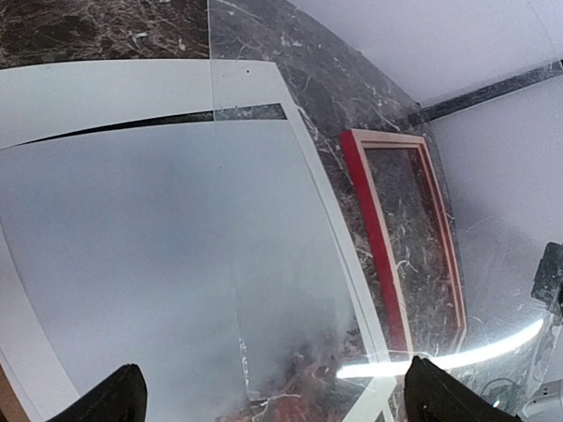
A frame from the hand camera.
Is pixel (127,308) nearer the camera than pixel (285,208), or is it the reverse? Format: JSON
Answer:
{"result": "pixel (127,308)"}
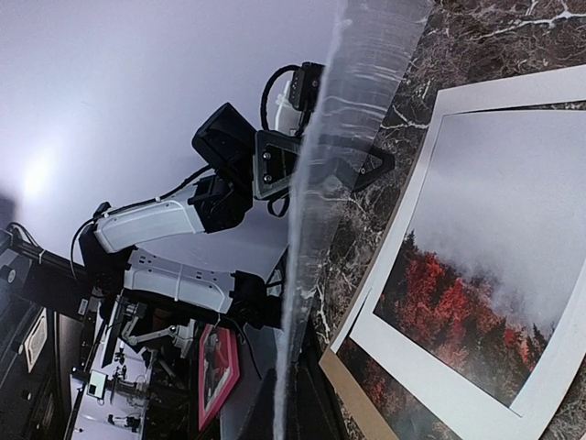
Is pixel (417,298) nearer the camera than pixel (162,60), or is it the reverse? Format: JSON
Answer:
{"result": "pixel (417,298)"}
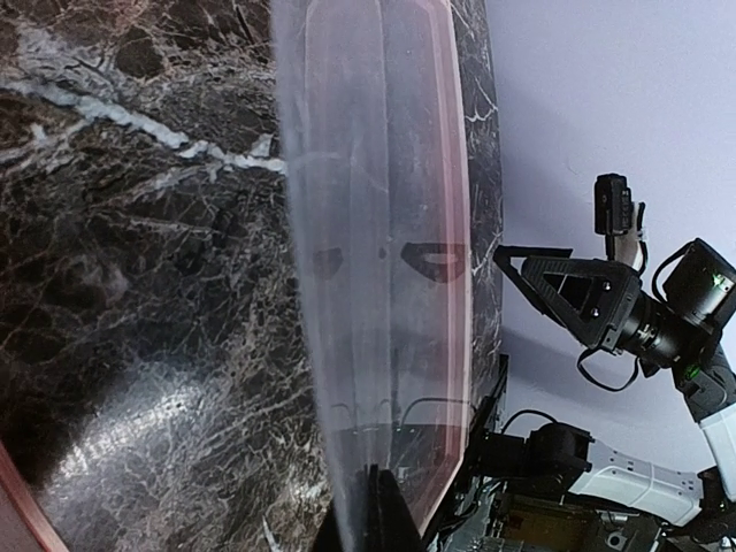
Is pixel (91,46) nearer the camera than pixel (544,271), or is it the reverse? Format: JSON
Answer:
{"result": "pixel (91,46)"}
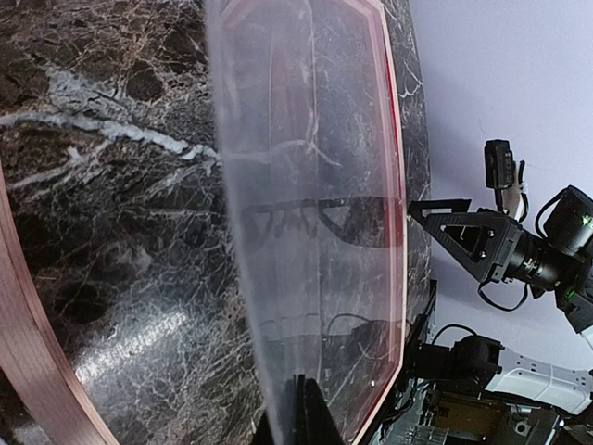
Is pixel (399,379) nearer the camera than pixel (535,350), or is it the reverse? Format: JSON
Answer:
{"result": "pixel (399,379)"}
